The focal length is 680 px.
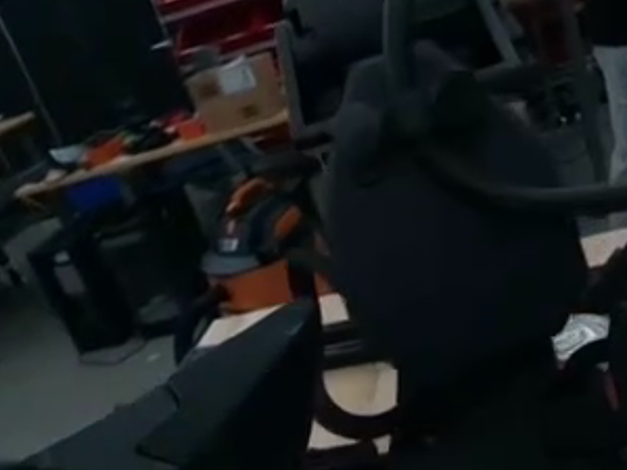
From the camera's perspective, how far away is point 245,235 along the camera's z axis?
2.414 m

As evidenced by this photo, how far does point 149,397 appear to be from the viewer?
0.245 feet

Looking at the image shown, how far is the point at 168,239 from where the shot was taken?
3.090 m

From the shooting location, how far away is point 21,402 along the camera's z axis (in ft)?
10.022

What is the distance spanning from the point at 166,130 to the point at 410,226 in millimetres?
3075

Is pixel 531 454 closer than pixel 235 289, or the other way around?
pixel 531 454

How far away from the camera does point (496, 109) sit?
155 millimetres

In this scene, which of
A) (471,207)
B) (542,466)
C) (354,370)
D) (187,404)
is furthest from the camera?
(354,370)

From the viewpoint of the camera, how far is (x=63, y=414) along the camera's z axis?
2790mm

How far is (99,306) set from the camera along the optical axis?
3144 millimetres

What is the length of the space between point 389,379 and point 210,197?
3.099 metres

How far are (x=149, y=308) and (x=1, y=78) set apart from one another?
2.660 m

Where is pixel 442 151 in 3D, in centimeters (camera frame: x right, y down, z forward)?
(3.0, -1.9, 15.2)

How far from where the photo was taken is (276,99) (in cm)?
284.2

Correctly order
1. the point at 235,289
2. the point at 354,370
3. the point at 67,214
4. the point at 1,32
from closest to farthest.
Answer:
the point at 354,370 → the point at 235,289 → the point at 67,214 → the point at 1,32

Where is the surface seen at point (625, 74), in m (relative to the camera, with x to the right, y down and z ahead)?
(0.735, -0.379, 1.497)

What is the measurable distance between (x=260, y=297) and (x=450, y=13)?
2.226 meters

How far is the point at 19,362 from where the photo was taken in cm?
345.3

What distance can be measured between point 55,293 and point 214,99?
1.154 m

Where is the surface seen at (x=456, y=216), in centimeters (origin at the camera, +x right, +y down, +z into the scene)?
(3.3, -0.4, 15.3)

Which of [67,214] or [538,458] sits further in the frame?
[67,214]

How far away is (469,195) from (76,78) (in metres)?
5.028

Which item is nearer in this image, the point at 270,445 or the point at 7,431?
the point at 270,445
